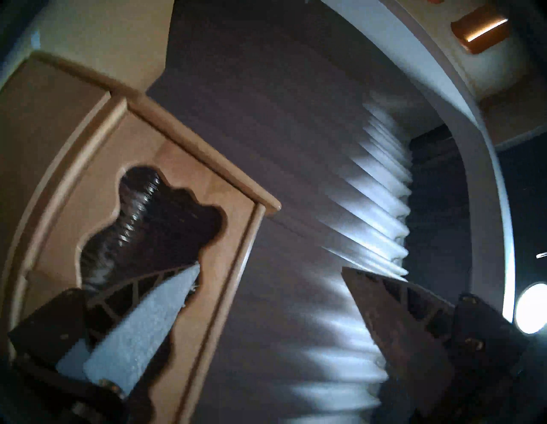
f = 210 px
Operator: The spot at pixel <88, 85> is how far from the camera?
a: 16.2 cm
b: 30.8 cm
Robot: a
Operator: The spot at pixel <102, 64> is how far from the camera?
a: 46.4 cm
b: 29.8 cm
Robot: b
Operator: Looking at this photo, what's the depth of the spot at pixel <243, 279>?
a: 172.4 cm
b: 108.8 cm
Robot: b
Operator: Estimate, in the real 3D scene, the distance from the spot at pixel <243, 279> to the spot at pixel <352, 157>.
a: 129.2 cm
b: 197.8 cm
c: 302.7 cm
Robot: a
